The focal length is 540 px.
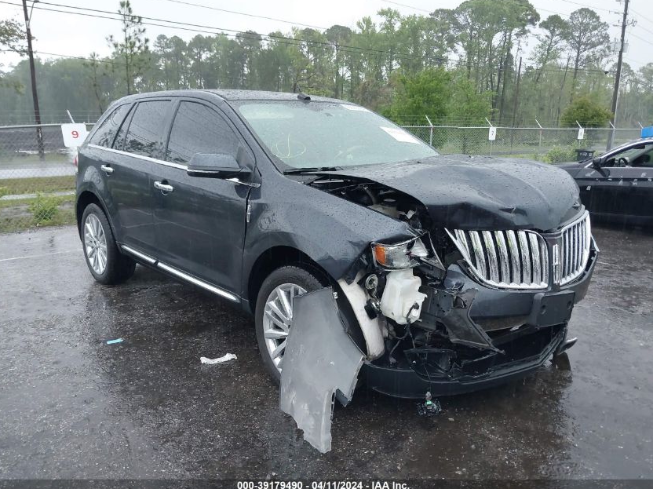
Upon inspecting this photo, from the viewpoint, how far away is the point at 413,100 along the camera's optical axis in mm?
23341

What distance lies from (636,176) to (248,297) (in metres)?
6.73

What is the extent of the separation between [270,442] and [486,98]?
30.9m

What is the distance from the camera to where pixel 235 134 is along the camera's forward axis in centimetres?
375

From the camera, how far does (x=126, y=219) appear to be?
487 cm

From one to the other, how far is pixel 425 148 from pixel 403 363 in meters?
2.27

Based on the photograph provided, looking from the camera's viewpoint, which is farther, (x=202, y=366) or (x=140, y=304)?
(x=140, y=304)

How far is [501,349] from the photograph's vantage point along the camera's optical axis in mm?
2954

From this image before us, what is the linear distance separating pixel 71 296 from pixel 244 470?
351 centimetres

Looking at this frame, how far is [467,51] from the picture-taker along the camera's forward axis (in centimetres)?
6199

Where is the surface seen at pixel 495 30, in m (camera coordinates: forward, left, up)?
(61.77, -19.35, 24.51)

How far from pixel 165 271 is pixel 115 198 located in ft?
3.44

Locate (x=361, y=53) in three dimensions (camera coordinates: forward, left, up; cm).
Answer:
(5994, -388, 2117)

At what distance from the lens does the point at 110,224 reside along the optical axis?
5.23 meters

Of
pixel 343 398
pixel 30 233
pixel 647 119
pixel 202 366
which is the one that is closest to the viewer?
pixel 343 398

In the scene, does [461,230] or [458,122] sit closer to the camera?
[461,230]

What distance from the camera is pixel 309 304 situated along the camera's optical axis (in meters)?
2.98

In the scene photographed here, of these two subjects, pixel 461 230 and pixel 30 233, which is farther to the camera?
pixel 30 233

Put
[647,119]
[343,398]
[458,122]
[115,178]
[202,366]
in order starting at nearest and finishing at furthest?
[343,398]
[202,366]
[115,178]
[458,122]
[647,119]

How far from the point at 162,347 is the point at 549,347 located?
275 centimetres

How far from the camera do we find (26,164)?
41.0 ft

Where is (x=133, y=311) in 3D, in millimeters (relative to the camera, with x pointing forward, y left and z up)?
(4943, 1770, -611)

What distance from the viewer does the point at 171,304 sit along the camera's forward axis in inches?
201
